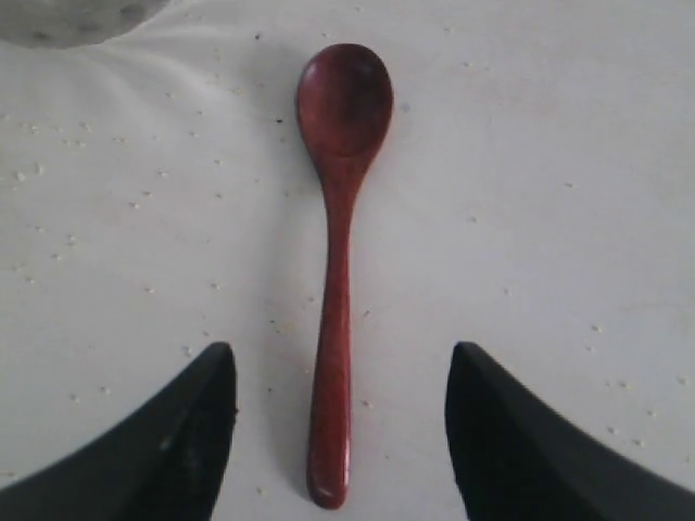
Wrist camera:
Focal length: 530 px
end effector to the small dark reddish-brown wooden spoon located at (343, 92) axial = 13.7 cm
